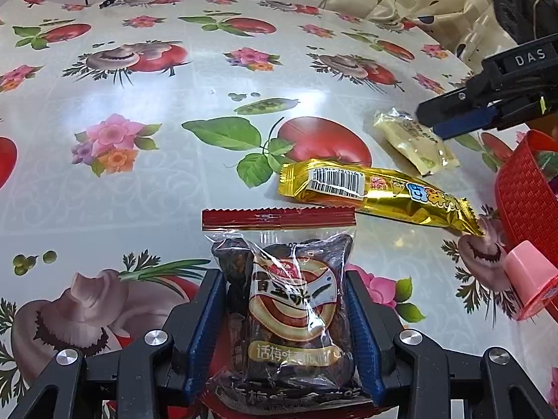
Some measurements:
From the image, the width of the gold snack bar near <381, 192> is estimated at 2.7 cm.
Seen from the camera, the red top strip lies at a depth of 13.1 cm.
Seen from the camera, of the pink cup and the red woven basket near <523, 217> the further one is the red woven basket.
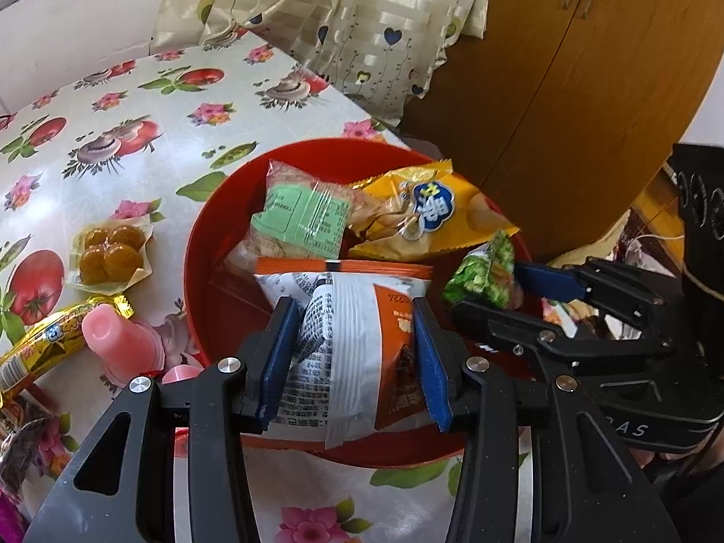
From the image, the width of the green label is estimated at 4.5 cm.
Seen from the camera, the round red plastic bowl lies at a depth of 16.3 cm.
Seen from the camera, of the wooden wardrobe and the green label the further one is the wooden wardrobe.
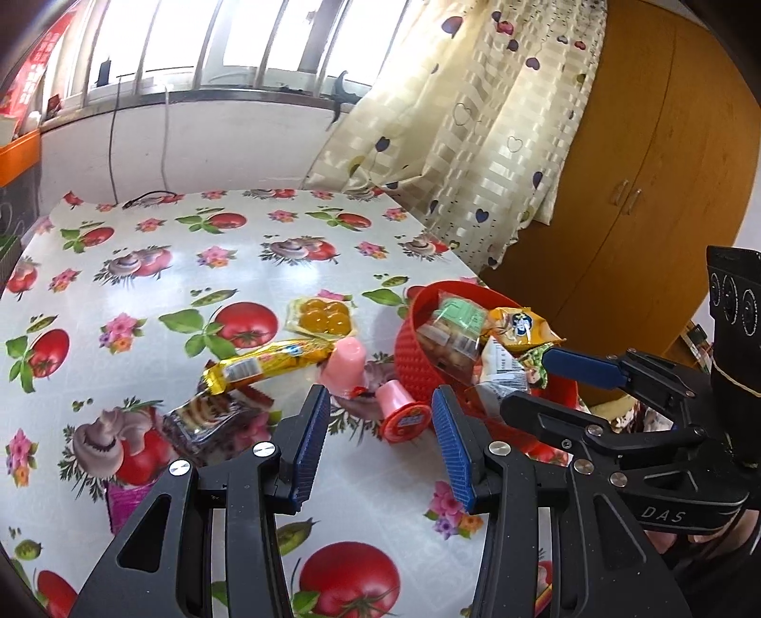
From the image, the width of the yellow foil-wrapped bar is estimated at 2.6 cm.
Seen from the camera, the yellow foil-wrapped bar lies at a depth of 22.4 cm.
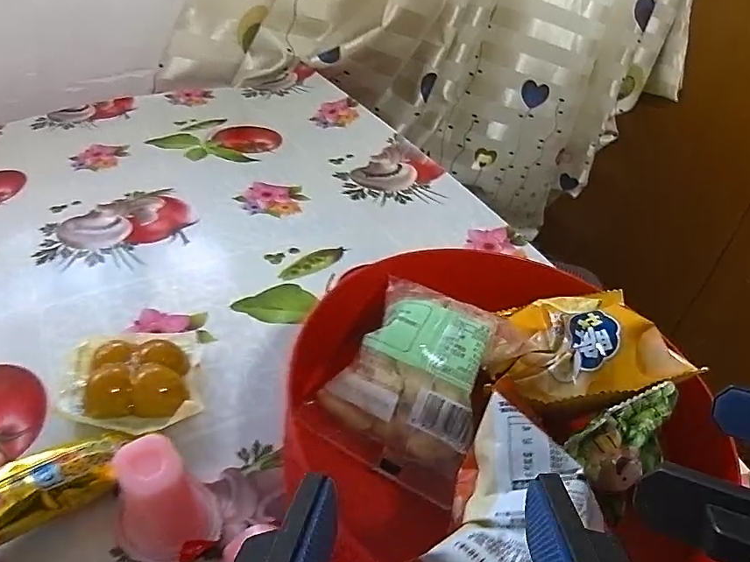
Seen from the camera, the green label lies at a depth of 22.3 cm.
